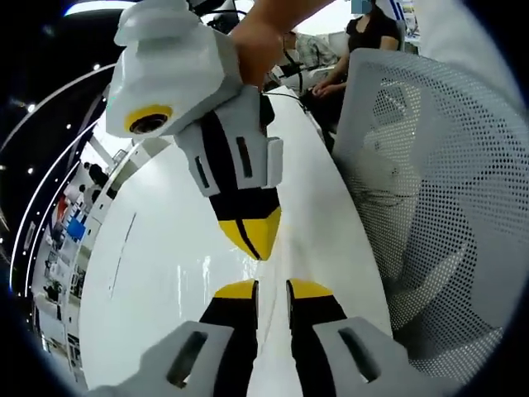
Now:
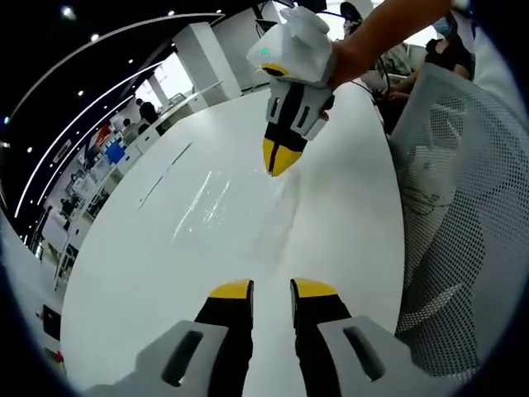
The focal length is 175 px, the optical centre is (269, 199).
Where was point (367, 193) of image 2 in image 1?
[324, 238]
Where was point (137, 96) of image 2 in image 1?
[83, 160]
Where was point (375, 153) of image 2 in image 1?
[322, 179]
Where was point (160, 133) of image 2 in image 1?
[112, 197]
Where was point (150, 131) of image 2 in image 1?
[102, 198]
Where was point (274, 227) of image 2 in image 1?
hidden
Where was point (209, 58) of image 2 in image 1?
hidden
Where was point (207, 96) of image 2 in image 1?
[147, 146]
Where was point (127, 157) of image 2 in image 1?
[89, 231]
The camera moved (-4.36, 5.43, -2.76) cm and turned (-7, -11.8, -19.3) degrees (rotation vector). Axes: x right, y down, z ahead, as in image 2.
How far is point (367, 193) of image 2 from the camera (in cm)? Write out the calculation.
Match in image 1: (324, 238)
Lens distortion: too large to triangulate
Depth ≈ 20.1 cm
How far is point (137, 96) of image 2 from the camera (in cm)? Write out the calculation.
Match in image 1: (83, 160)
Lens distortion: too large to triangulate
Depth ≈ 415.9 cm
